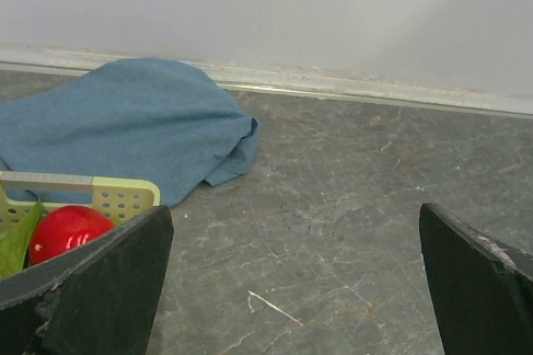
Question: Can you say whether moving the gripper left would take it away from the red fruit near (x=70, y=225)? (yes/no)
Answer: no

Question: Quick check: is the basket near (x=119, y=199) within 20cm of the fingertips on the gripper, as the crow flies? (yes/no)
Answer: no

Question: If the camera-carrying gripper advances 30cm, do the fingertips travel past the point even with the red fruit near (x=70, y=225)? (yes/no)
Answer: yes

